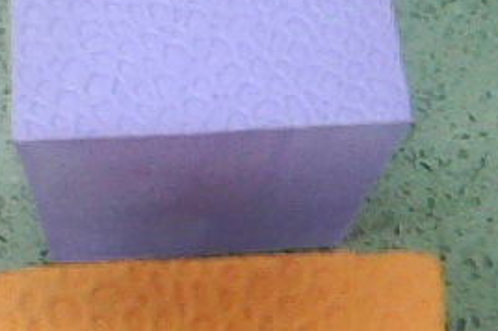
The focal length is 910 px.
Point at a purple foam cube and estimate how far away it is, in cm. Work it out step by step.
Position in the image: (212, 93)
Endpoints: (13, 42), (396, 31)
Span in the image = sqrt((396 - 13)^2 + (42 - 31)^2) = 383 px
True span: about 6.0 cm
Depth = focal length * true span / span in the image = 910 * 6.0 / 383 = 14.3 cm
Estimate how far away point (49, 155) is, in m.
0.139
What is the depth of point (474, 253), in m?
0.192
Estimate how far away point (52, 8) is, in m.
0.143
